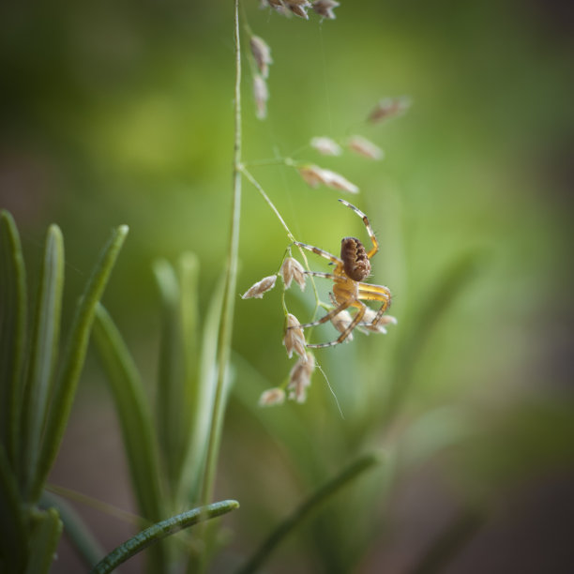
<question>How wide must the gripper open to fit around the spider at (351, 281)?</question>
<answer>0.9 centimeters</answer>
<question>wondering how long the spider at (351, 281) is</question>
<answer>1.5 centimeters</answer>
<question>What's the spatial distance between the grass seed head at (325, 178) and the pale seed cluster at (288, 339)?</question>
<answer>1.5 centimeters</answer>
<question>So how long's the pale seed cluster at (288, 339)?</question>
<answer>1.3 centimeters</answer>
